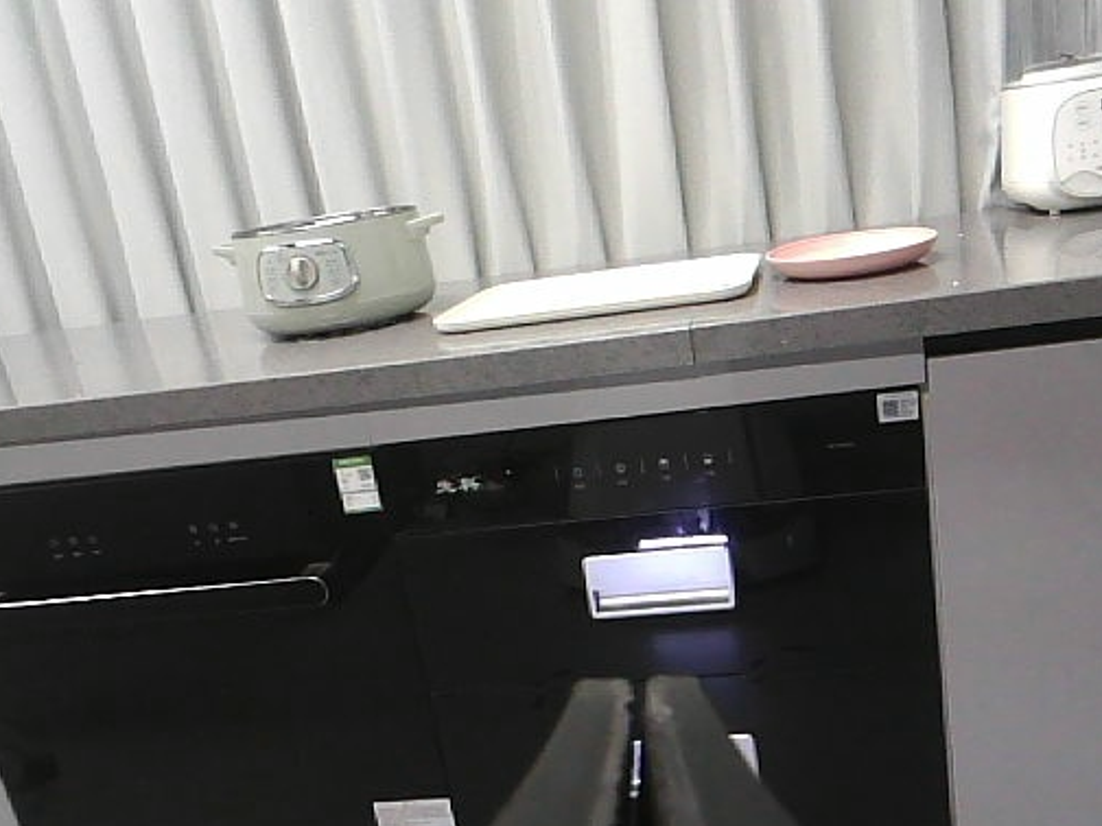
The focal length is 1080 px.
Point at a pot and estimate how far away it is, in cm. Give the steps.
Location: (326, 272)
Edge pixels: (241, 284), (430, 259)
Span in the image = √((430 - 241)² + (284 - 259)²) = 191 px
Physical span ≈ 25.0 cm
Distance from the camera = focal length · physical span / span in the image = 1080 · 25.0 / 191 = 141.4 cm
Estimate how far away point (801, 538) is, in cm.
116.5
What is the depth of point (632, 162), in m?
1.654
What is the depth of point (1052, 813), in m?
1.242
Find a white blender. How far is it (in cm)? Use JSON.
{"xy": [1089, 138], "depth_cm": 137.1}
